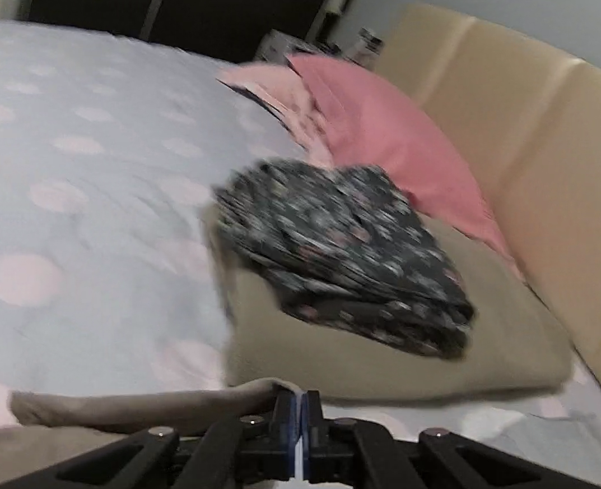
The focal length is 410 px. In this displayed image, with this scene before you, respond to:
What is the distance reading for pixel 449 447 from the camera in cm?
7.9

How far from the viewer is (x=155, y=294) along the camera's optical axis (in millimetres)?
382

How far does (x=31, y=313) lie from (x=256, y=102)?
36.84 inches

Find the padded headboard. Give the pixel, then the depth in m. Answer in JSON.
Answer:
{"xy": [588, 192], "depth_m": 0.734}

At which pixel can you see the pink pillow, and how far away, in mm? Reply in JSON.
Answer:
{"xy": [387, 136], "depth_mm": 765}

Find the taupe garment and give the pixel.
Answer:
[129, 408]

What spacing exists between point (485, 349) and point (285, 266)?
25.8 cm

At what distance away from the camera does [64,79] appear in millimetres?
752

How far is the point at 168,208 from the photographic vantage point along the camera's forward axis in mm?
510

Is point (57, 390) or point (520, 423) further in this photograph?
point (520, 423)

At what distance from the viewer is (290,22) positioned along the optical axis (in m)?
2.207

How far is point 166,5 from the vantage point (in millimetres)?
1976

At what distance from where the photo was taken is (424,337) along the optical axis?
0.413m

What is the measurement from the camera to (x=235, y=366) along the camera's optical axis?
1.032 ft

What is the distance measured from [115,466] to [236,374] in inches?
9.90

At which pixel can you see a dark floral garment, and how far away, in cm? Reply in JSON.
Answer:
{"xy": [348, 254], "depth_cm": 38.5}

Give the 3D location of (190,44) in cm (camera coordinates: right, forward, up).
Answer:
(-61.3, 215.0, 115.3)

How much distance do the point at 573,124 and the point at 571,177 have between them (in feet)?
0.431

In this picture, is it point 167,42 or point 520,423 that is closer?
point 520,423

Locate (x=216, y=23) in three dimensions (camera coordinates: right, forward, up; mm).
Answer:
(-465, 2117, 1261)

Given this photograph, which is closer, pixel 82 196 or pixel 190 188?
pixel 82 196
